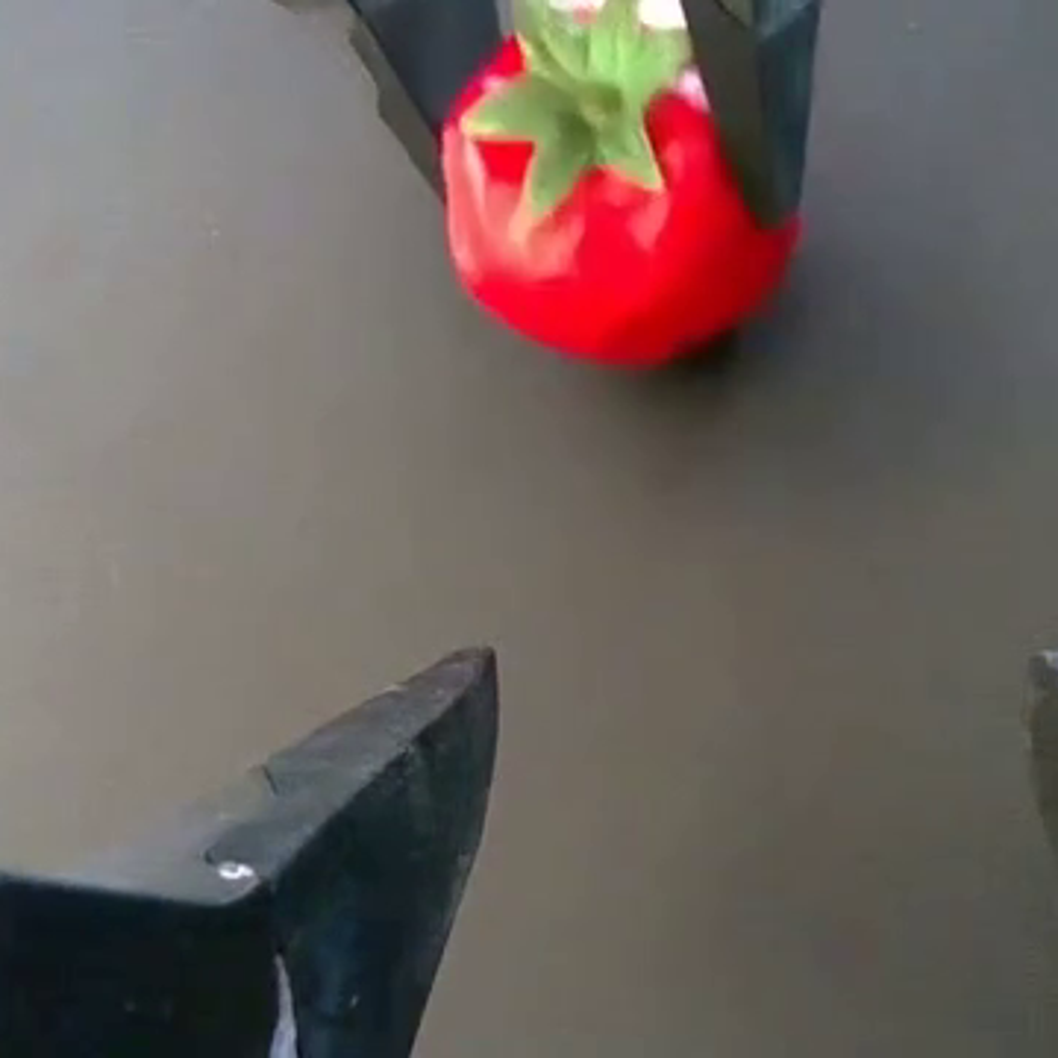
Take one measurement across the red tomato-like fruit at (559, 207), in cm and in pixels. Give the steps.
Real size: about 5.1 cm
Edges: (457, 268), (709, 118)
Size in pixels = sqrt((709 - 457)^2 + (268 - 118)^2) = 293 px
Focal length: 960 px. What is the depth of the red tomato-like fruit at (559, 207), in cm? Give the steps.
Distance from the camera = focal length * real size / size in pixels = 960 * 5.1 / 293 = 16.7 cm
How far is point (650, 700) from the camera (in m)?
0.18
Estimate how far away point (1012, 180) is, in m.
0.19
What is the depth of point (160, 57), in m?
0.28
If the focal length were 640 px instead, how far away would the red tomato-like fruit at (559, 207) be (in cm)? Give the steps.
Distance from the camera = focal length * real size / size in pixels = 640 * 5.1 / 293 = 11.1 cm
